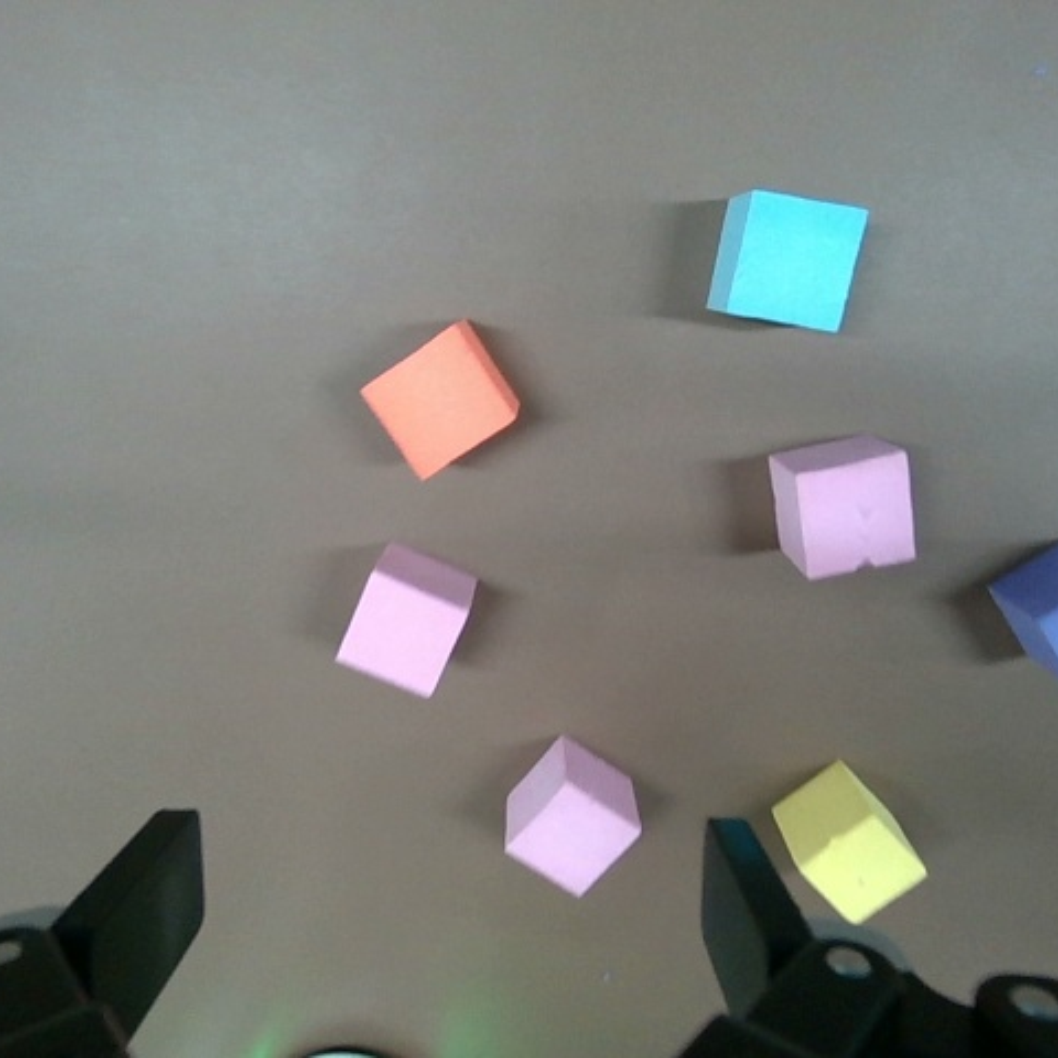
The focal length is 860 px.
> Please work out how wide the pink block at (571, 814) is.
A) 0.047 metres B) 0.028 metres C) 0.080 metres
C
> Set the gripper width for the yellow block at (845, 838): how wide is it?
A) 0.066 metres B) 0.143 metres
A
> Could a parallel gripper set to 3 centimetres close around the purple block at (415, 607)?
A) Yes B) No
B
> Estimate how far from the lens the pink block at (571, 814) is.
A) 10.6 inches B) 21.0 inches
B
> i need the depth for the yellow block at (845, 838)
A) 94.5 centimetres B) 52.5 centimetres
B
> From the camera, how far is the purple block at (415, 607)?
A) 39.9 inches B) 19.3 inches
B
